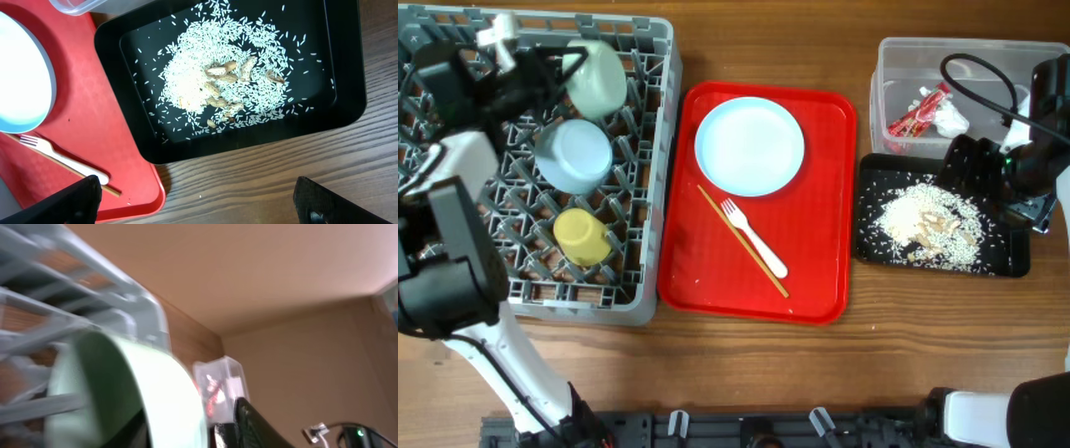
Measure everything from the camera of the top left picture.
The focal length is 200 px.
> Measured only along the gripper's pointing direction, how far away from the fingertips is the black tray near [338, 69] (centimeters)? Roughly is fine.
16 centimeters
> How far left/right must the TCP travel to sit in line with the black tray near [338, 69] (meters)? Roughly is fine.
0.16 meters right
